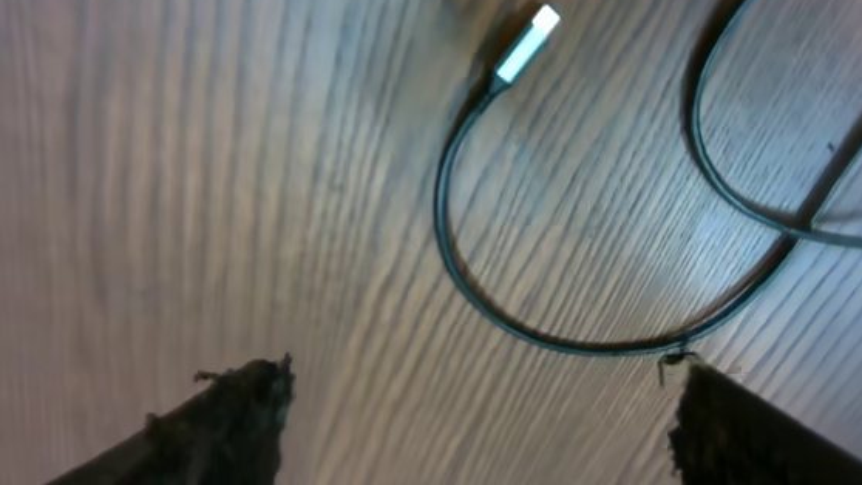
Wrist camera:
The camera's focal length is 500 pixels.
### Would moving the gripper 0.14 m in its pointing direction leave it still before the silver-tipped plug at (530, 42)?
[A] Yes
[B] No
[B]

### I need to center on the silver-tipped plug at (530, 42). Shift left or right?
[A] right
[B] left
[A]

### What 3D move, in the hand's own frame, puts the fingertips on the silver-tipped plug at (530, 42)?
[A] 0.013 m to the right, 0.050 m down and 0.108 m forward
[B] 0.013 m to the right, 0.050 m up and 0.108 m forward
[B]

